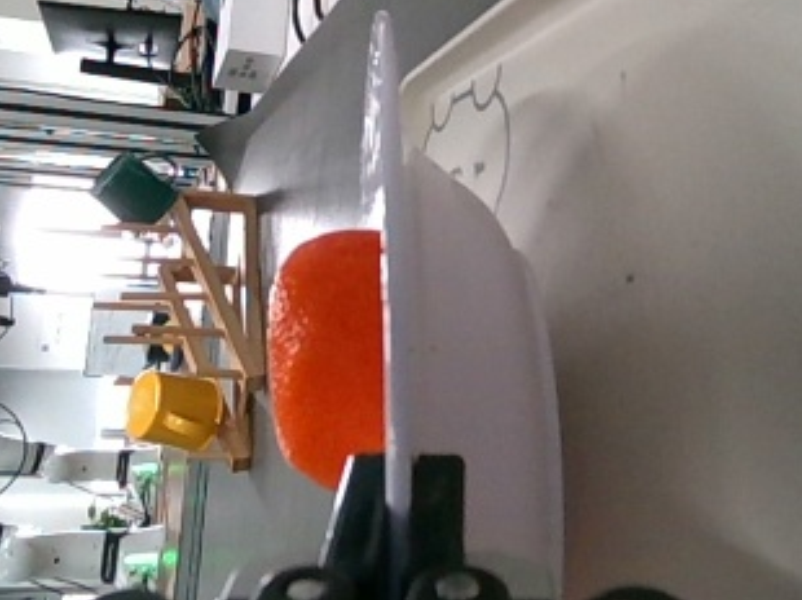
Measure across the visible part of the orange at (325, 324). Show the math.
True size ≈ 5.8 cm
Edge pixels: (323, 236), (329, 487)
Size in the image = √((329 − 323)² + (487 − 236)²) = 251 px
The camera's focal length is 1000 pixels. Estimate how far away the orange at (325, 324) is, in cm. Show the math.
Distance from the camera = focal length × true size / size in the image = 1000 × 5.8 / 251 = 23.1 cm
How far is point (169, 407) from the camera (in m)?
0.934
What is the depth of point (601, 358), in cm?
23.7
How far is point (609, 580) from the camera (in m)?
0.221
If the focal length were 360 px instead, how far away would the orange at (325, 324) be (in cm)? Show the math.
Distance from the camera = focal length × true size / size in the image = 360 × 5.8 / 251 = 8.3 cm
